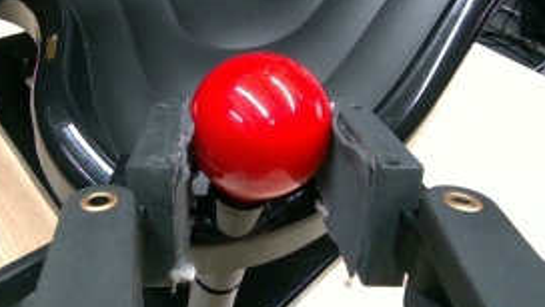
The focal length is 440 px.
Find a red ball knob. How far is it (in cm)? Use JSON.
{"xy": [261, 105], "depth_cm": 8.1}
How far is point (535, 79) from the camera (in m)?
0.417
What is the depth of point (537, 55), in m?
1.750
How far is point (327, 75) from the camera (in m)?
0.142
